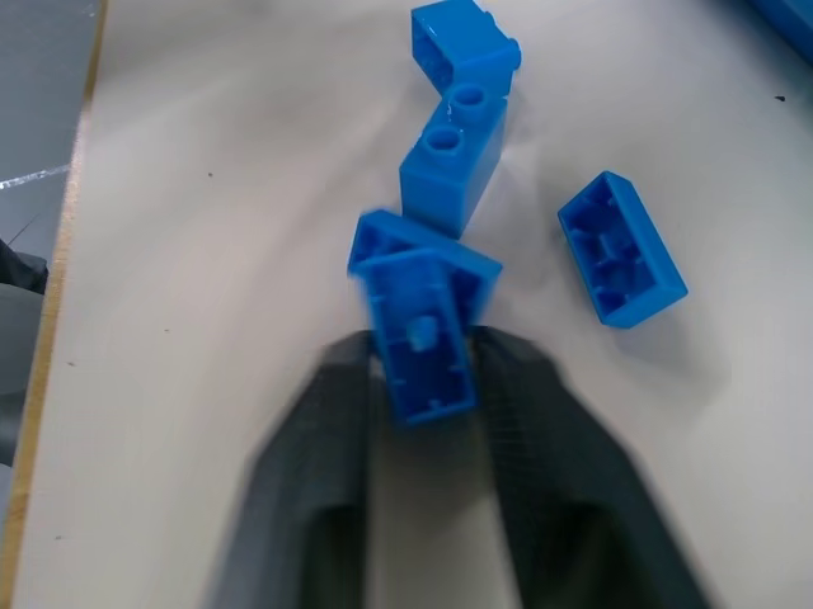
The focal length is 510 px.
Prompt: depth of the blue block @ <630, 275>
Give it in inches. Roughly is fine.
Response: 4 inches

